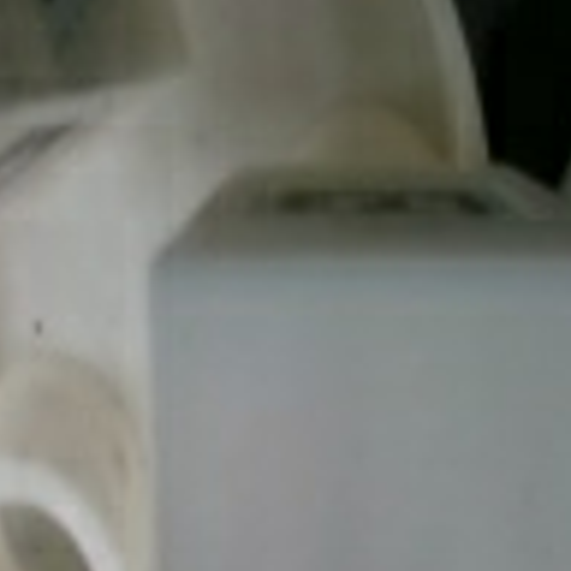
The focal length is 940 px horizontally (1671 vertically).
If you measured straight from the surface at (532, 163) to the surface at (68, 50) with a ruler, what would you get, in millimeters? Answer in a sentence.
Answer: My estimate is 91 millimetres.
If you measured straight from the surface at (127, 139) to the surface at (169, 26) with a ruler, what would you get, in millimeters? Answer in a sentence.
Answer: My estimate is 26 millimetres.
If you measured straight from the surface at (270, 520) to the surface at (169, 318) with a ruler, what would you get, in millimeters? Answer in a sentence.
Answer: My estimate is 11 millimetres.
The surface at (270, 520) or the surface at (145, 234): which one is nearer the camera? Answer in a sentence.
Answer: That would be the surface at (270, 520).
Give the depth of the surface at (68, 50) relative to the camera. (in millimeters) Tell me briefly.
Answer: Maybe 83 millimetres.
From the camera, how far is the surface at (169, 318), in millimeters? Tell me briefly.
Answer: Maybe 63 millimetres.
Say the depth of the surface at (127, 139). (in millimeters) Answer in a sentence.
Answer: I'd say 146 millimetres.
